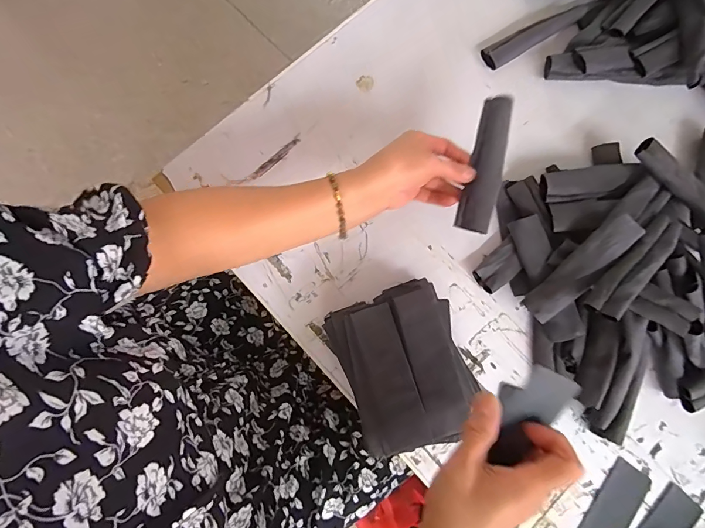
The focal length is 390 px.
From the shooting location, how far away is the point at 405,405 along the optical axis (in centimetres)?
41.4

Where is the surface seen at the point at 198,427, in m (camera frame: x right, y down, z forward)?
(-0.122, 0.130, 0.315)

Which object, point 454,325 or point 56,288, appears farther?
point 454,325

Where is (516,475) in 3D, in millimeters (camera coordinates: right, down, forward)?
(119, 153, 285)

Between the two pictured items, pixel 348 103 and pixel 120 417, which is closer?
pixel 120 417

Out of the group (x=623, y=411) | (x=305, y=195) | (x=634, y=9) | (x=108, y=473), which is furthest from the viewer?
(x=634, y=9)

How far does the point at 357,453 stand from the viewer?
533 mm

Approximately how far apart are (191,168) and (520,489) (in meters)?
0.495

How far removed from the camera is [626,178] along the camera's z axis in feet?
1.584

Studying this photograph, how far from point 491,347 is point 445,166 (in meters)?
0.229

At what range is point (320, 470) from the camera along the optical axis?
52.7 cm

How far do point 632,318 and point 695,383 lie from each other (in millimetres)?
107

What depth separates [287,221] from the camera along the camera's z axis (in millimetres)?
379

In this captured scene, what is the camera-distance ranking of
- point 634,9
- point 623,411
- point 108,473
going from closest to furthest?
point 108,473 → point 623,411 → point 634,9

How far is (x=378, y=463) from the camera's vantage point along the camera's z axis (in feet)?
1.744

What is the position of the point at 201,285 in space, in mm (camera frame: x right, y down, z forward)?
(-224, 33, 588)

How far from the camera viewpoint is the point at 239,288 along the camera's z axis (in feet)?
1.981

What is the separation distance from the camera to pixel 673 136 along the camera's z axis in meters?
0.515

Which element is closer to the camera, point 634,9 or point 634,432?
point 634,432

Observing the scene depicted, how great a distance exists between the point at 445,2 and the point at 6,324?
2.060 ft

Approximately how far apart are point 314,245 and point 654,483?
0.486 metres

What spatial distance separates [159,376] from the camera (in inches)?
11.35

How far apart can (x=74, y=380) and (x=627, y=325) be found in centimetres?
50.6
